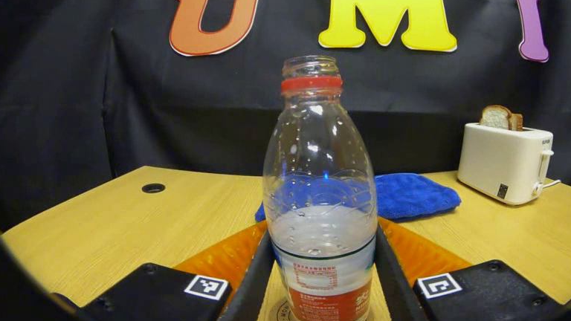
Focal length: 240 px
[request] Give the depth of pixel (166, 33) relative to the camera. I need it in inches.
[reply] About 18.9 inches
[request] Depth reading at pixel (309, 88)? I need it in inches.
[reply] About 3.6 inches
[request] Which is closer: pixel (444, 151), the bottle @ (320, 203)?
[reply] The bottle @ (320, 203)
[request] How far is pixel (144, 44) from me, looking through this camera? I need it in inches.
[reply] About 19.1 inches
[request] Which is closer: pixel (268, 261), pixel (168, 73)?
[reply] Pixel (268, 261)
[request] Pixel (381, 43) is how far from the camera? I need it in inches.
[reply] About 15.7 inches
